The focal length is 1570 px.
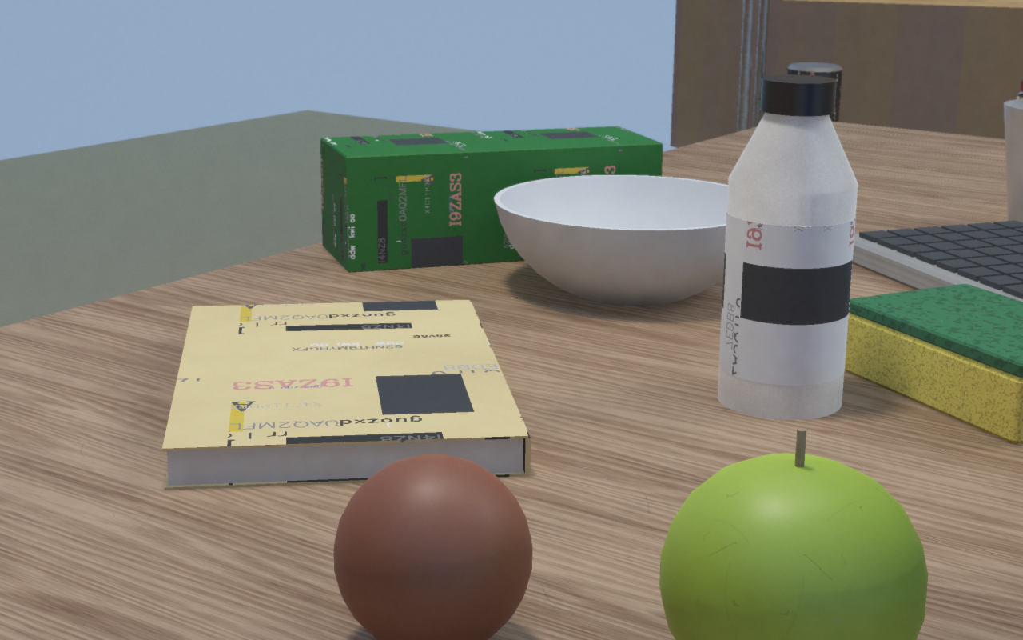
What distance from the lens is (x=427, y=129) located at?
6418 mm

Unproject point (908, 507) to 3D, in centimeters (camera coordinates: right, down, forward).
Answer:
(14.2, 6.7, 56.2)

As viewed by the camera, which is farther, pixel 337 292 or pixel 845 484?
pixel 337 292

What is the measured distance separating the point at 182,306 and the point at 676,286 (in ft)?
0.83

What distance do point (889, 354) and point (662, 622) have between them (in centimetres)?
25.6

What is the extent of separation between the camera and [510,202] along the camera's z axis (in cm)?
86.4

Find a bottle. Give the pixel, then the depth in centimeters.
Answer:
[788, 258], 63.3 centimeters

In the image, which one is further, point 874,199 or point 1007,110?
point 874,199

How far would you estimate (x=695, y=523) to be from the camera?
1.349ft

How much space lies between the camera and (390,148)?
893 millimetres

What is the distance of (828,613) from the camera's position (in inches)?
15.36

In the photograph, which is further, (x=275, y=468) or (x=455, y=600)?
(x=275, y=468)

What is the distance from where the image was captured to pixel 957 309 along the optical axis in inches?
27.31

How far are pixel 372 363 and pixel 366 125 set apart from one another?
591.6cm

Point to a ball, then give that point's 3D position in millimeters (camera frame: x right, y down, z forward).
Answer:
(432, 551), at (-21, 62, 421)

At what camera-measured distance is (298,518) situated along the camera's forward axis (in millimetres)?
546

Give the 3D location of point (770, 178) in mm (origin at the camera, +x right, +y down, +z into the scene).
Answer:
(104, -57, 630)

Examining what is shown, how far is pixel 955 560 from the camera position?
0.52 metres

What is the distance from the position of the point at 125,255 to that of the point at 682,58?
2539mm
